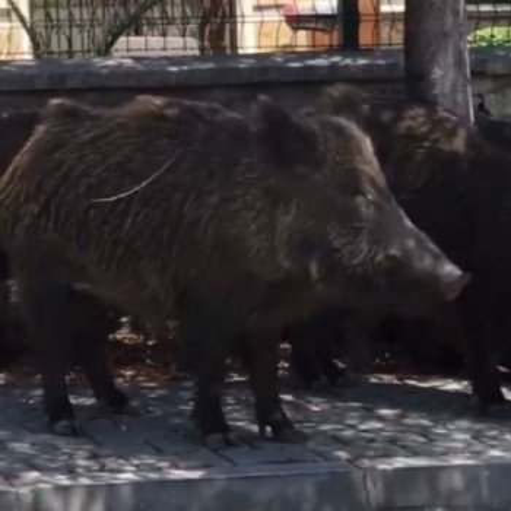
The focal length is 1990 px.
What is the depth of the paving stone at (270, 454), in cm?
739.1
